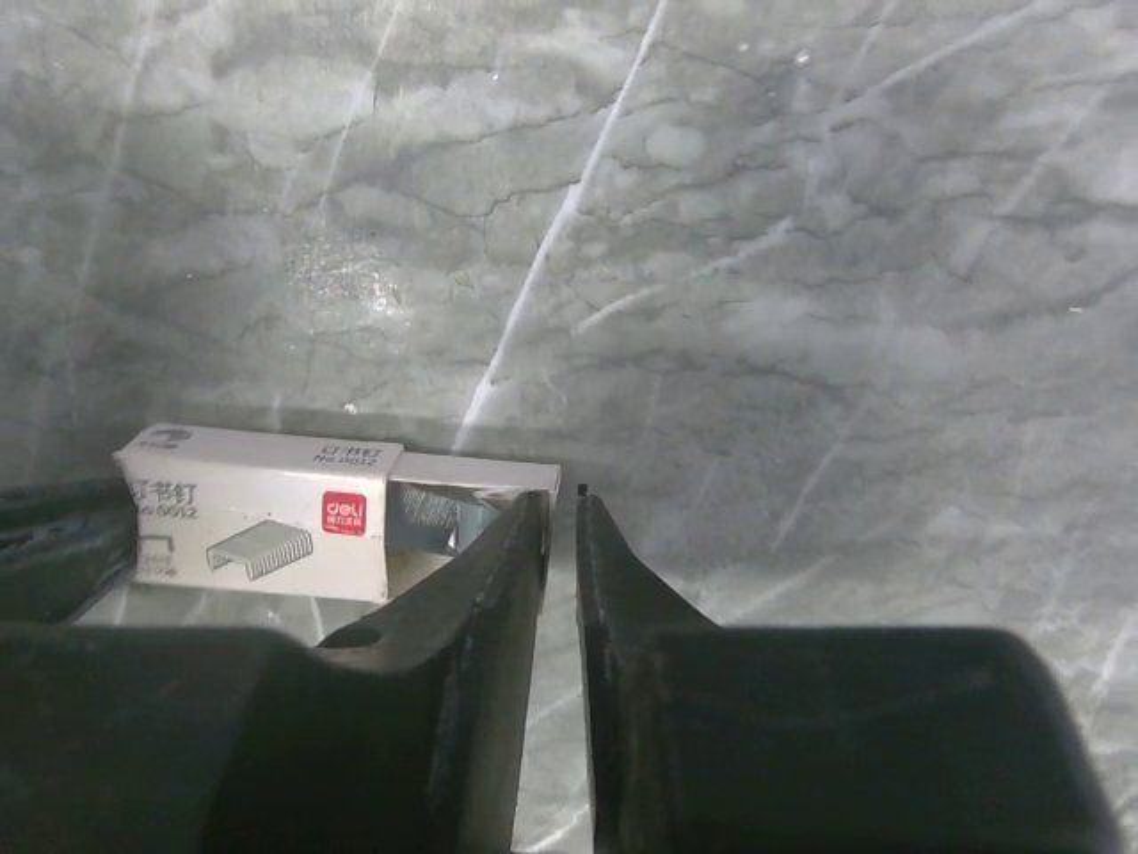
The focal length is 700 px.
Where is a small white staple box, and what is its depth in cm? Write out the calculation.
Position in the image: (242, 511)
Edge pixels: (327, 596), (340, 440)
Span in pixels = √((340 − 327)² + (596 − 440)²) = 157 px
Real span ≈ 3.2 cm
Distance from the camera = focal length × real span / span in pixels = 700 × 3.2 / 157 = 14.3 cm
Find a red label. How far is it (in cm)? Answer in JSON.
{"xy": [345, 507], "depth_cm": 13.6}
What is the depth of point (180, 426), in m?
0.145
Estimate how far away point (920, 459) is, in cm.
15.5
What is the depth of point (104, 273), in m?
0.134
